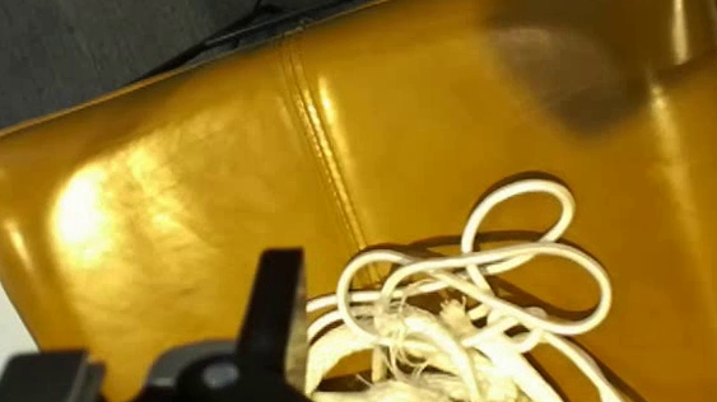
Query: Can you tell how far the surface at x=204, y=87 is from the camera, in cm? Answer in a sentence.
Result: From the lens, the surface at x=204, y=87 is about 54.3 cm away.
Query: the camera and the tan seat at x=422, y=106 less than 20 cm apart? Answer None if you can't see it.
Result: no
